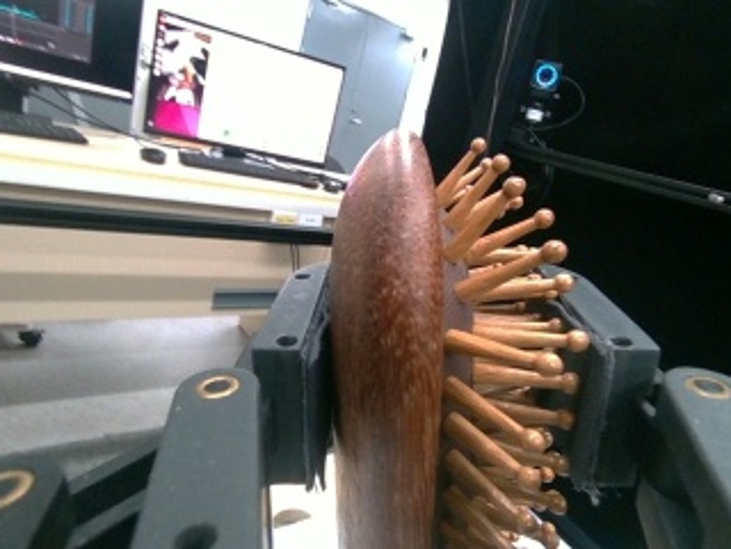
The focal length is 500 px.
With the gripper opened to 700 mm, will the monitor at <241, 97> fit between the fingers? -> Yes
